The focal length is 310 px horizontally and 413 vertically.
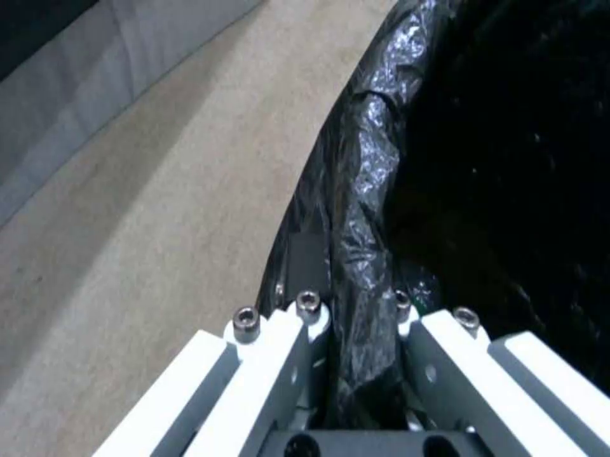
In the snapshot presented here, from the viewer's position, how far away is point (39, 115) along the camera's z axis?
0.441 metres

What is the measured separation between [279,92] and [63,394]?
521mm

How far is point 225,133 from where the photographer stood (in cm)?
58.5

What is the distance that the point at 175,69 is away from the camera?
641 millimetres

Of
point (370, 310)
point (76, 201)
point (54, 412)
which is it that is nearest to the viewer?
point (370, 310)

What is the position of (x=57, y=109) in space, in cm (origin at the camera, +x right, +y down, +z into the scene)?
(-37.0, -13.4, 46.0)

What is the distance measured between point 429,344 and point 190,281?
0.423 metres

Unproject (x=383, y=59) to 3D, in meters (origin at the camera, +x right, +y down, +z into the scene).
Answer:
(0.031, -0.049, 0.120)

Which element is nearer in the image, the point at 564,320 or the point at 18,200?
the point at 564,320

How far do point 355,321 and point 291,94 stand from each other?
615 mm

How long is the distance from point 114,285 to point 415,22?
459mm

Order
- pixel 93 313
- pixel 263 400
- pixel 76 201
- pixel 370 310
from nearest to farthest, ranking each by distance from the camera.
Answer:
pixel 263 400 < pixel 370 310 < pixel 93 313 < pixel 76 201

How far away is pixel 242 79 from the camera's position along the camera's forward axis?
0.659 meters

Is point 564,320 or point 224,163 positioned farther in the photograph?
point 224,163

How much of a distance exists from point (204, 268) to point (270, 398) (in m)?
0.421

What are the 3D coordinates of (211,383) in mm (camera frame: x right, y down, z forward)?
(-22, 27, 73)

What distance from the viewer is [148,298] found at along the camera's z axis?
435 mm

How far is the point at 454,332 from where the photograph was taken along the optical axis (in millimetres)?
80

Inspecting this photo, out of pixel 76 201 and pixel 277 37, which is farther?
pixel 277 37

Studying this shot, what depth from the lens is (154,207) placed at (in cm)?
49.8

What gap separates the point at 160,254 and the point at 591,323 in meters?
0.482

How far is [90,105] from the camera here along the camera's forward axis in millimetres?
504

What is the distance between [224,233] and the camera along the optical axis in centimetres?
49.4
